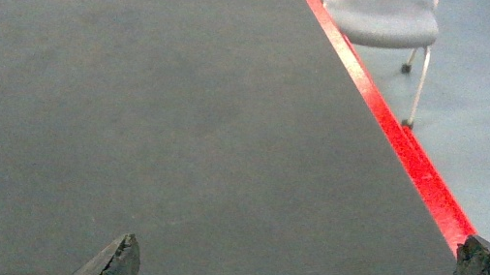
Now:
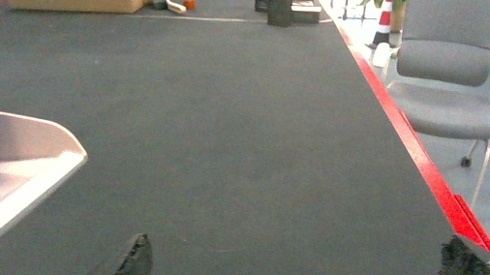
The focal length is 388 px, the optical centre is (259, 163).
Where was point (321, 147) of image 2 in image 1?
[266, 87]
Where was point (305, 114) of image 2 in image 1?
[245, 49]
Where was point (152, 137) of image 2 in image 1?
[78, 97]
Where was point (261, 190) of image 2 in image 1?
[208, 146]
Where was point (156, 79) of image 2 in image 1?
[71, 21]
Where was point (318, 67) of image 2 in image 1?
out of view
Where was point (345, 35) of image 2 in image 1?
out of view
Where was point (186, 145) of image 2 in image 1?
[119, 102]
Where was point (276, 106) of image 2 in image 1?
[212, 41]
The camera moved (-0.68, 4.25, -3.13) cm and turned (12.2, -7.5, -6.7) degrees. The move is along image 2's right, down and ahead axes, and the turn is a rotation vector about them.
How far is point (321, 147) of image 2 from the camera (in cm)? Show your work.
In image 1: (266, 87)
Lens distortion: small
Without the rotation = (266, 87) rotated by (-12.2, 7.5, 6.7) degrees = (321, 174)
Disparity in y = 174 − 147 = 27 px
Pixels from centre = 174 − 163 = 11 px
Depth = (focal length × move down − pixels from centre × move ahead) / disparity = (388 × 4.25 − 11 × (-3.13)) / 27 = (1649 − (-34.43)) / 27 = 1683.43 / 27 = 62.3 cm
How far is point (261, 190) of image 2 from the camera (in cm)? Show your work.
In image 1: (208, 146)
Lens distortion: small
Without the rotation = (208, 146) rotated by (-12.2, 7.5, 6.7) degrees = (256, 226)
Disparity in y = 226 − 190 = 36 px
Pixels from centre = 226 − 163 = 63 px
Depth = (focal length × move down − pixels from centre × move ahead) / disparity = (388 × 4.25 − 63 × (-3.13)) / 36 = (1649 − (-197.19)) / 36 = 1846.19 / 36 = 51.3 cm
